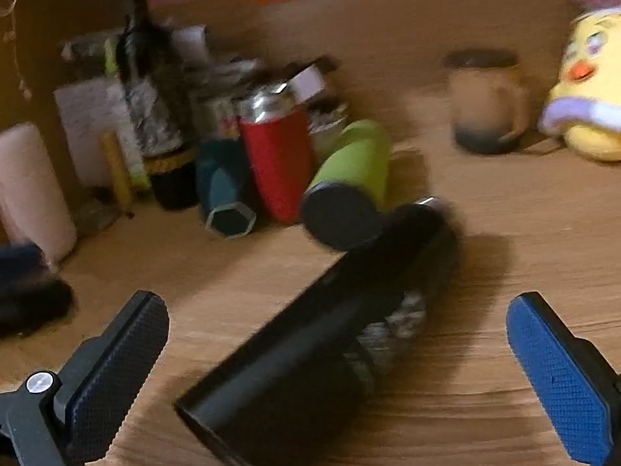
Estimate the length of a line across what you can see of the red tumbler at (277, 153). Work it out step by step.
Actual span ≈ 5.7 cm
Opposite edges: (250, 161), (311, 144)
Apparent span = √((311 - 250)² + (161 - 144)²) = 63 px
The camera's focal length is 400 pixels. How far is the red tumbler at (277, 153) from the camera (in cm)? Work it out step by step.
Depth = focal length × actual span / apparent span = 400 × 5.7 / 63 = 36.2 cm
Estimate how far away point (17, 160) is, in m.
0.308
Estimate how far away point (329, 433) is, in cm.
14.3
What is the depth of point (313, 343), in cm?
15.5
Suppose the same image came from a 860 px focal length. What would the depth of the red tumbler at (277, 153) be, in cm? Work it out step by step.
Depth = focal length × actual span / apparent span = 860 × 5.7 / 63 = 77.8 cm
